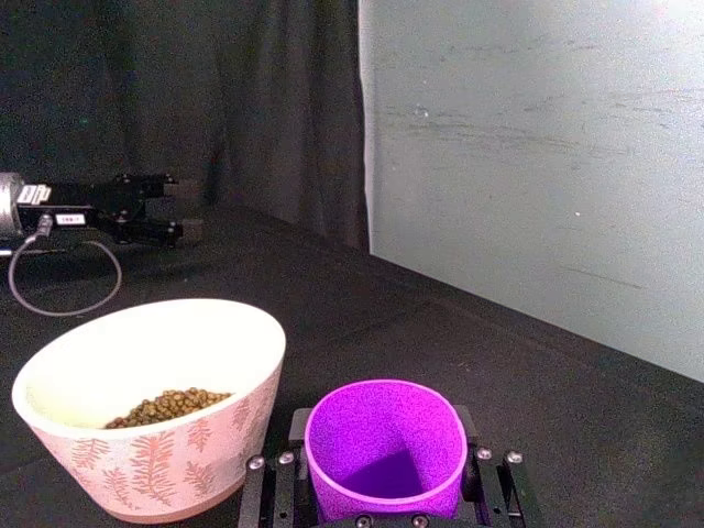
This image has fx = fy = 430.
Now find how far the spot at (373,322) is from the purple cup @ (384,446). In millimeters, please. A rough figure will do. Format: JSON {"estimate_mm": 261}
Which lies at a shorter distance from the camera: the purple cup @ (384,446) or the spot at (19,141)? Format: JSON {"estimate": "purple cup @ (384,446)"}
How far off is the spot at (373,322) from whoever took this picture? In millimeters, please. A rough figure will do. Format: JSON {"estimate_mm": 424}
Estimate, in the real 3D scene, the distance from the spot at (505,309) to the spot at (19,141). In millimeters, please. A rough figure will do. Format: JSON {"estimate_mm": 805}
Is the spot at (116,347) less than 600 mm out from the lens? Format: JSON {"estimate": true}
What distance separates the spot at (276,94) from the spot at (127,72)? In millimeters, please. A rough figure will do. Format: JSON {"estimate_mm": 279}
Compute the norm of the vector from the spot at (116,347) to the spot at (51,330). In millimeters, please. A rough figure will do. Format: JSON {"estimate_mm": 197}
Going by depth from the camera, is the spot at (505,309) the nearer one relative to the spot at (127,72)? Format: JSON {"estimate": true}
